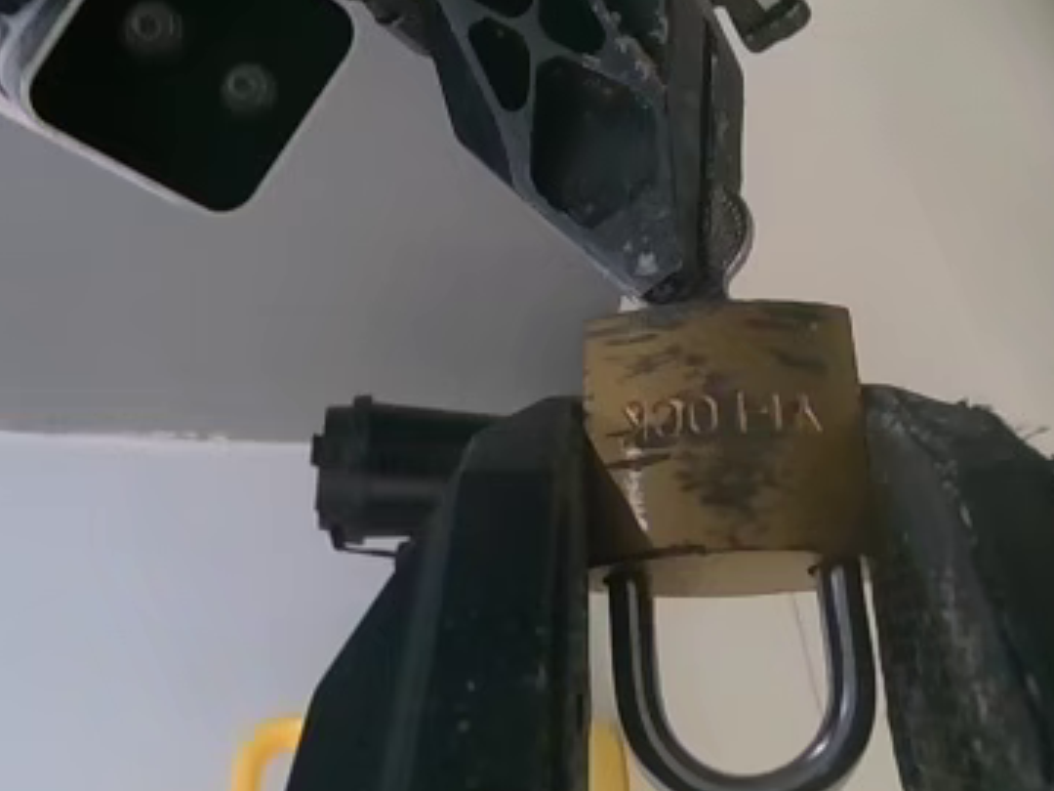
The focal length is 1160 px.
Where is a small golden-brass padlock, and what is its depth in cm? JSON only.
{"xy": [724, 405], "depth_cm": 9.3}
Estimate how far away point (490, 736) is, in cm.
6.1
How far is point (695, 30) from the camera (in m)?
0.115
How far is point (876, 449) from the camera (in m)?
0.092
